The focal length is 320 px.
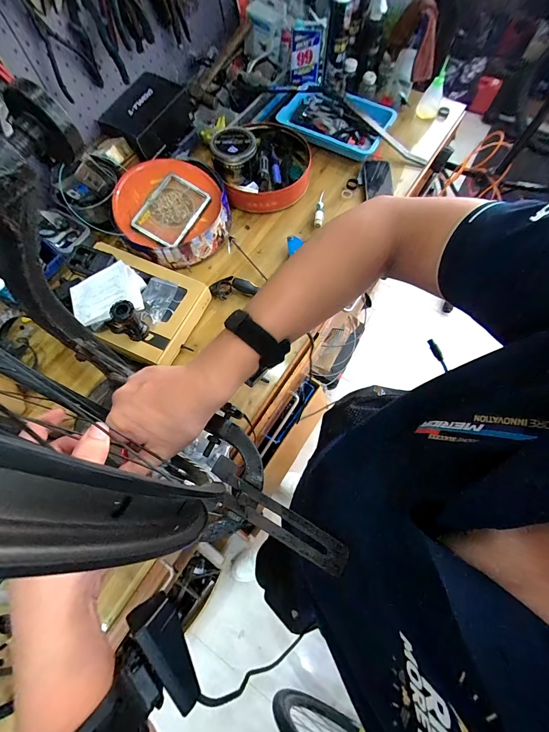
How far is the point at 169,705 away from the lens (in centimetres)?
109.1

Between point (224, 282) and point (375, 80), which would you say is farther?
point (375, 80)

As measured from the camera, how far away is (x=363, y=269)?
31.3 centimetres

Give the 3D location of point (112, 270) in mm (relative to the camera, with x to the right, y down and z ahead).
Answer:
(-352, -206, 688)

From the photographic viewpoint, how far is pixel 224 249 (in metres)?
0.853

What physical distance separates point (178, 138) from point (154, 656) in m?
1.115

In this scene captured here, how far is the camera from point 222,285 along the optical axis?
80.7cm

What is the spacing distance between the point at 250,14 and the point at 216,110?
28.0cm

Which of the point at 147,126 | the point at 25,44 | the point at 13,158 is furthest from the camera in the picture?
the point at 147,126

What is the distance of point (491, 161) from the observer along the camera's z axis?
6.142 ft

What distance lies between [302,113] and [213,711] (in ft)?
6.812

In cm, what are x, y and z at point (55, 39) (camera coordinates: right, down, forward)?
(-46.0, -68.7, 66.8)

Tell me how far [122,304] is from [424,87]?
1427 mm

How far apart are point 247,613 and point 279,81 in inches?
74.70

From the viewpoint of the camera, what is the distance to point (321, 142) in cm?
98.3

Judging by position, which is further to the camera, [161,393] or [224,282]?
[224,282]

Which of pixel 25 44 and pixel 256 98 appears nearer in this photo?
pixel 25 44

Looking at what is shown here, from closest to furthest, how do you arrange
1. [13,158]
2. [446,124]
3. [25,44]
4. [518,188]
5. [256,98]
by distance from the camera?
[13,158], [25,44], [256,98], [446,124], [518,188]

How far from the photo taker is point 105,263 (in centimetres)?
74.9

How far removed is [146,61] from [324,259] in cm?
94.5

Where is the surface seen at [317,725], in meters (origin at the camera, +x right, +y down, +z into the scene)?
(0.122, 1.008, 0.889)

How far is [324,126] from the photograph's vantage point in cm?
99.7

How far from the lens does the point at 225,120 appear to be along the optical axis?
960 millimetres
